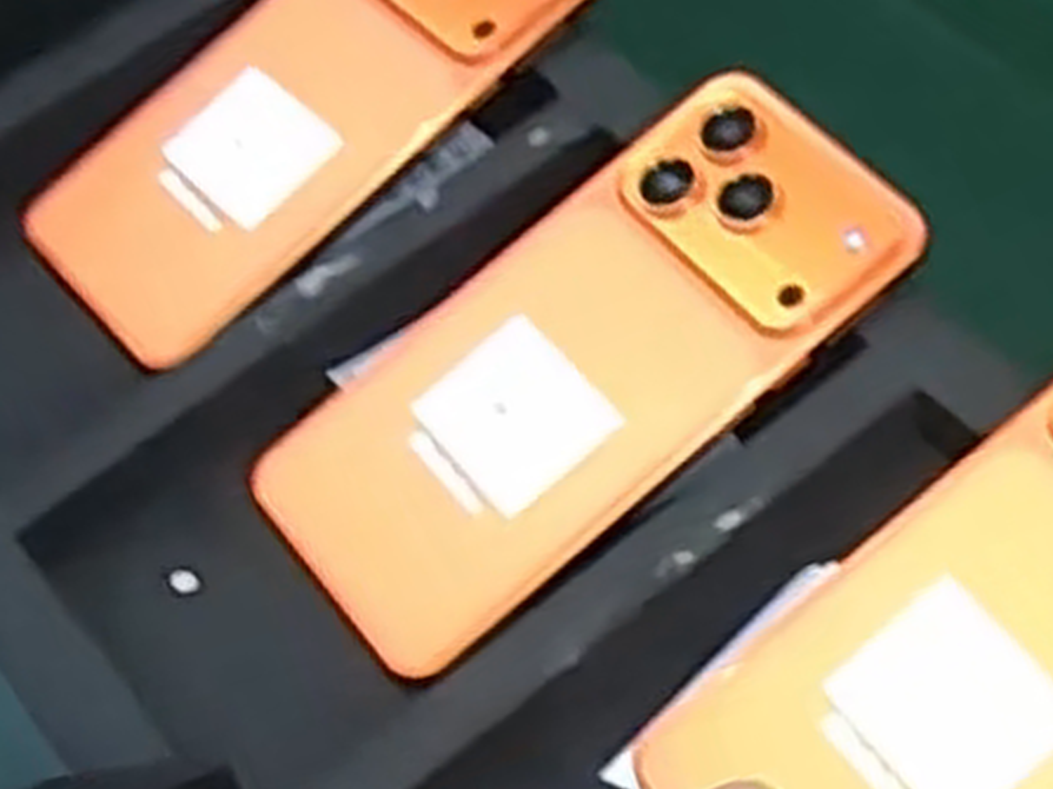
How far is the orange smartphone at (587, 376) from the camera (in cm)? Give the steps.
Opposite edges: (322, 590), (844, 146)
Physical size parallel to the image plane ≈ 16.6 cm
Size in pixels = √((844 - 322)² + (590 - 146)²) = 685 px
Focal length ≈ 1680 px
Distance from the camera = focal length · physical size / size in pixels = 1680 · 16.6 / 685 = 40.7 cm
